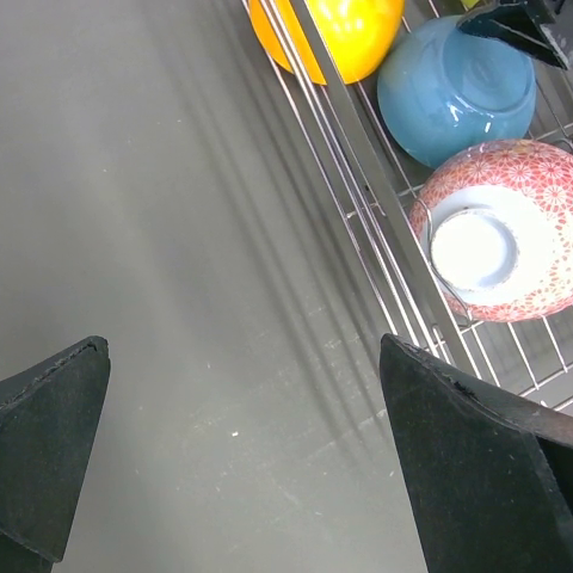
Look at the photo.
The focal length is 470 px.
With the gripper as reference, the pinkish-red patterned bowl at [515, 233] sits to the right.
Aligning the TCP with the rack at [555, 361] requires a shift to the right.
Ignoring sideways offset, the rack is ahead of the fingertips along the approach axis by 0.115 m.
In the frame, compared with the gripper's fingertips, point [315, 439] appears lower.
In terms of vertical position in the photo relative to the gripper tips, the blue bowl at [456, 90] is further up.
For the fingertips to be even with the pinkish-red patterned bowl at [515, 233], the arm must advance 0.098 m.
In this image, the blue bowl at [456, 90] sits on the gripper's right.
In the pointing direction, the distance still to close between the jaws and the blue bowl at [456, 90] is 0.208 m.
